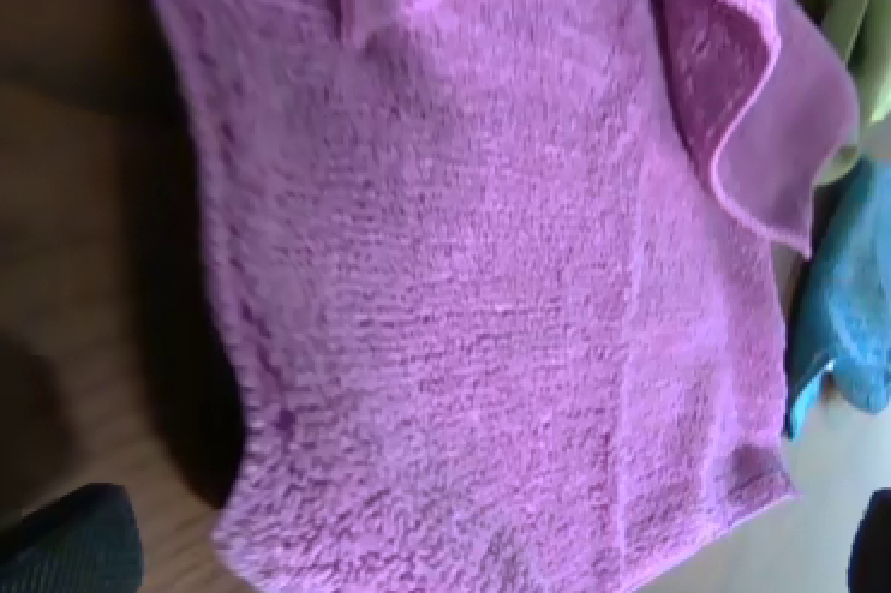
Prompt: How deep is the cloth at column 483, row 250 relative to the fingertips, in the gripper's pointing direction?
Response: About 8.7 cm.

